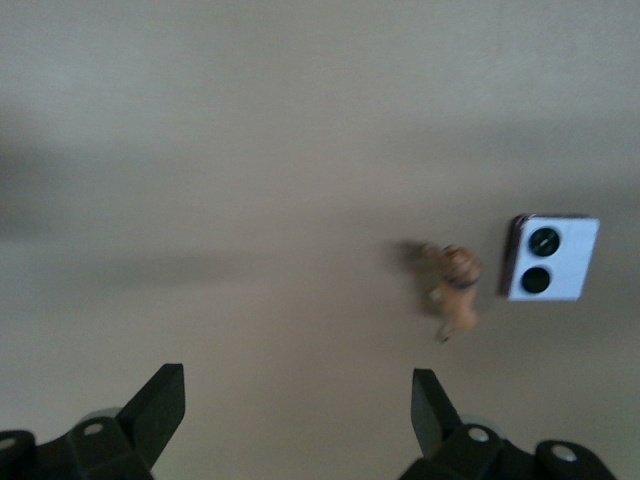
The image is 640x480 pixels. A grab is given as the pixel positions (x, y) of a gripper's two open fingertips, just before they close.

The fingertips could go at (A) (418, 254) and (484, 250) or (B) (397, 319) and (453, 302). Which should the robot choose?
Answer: A

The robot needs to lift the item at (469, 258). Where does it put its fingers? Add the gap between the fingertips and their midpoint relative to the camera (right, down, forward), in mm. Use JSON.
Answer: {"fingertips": [[427, 289], [480, 279]], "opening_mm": 48, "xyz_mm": [116, 36, 344]}

